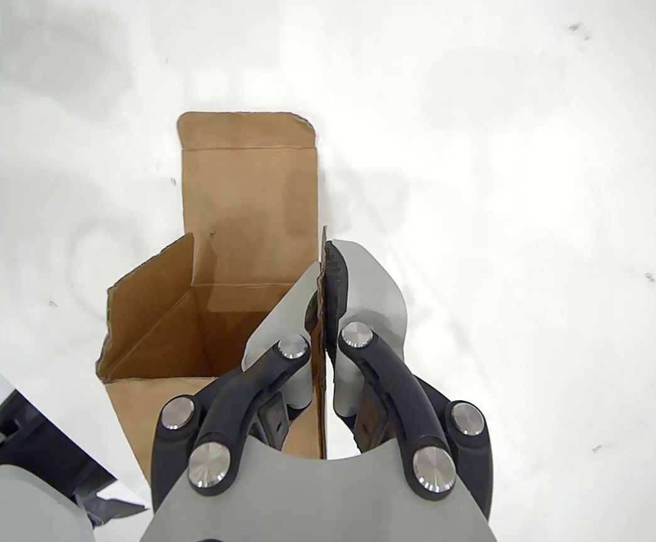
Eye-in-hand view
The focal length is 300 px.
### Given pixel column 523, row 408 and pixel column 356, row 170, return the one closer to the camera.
Pixel column 356, row 170.

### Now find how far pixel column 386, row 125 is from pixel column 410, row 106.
My estimate is 1.7 centimeters.

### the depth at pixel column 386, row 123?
That's 17.2 centimeters.

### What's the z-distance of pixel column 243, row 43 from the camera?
About 15.8 centimeters.

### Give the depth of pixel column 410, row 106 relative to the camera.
16.9 centimeters, roughly.

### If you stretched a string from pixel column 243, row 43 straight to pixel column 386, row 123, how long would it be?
~8.8 centimeters

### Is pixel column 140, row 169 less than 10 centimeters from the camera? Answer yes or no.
No.

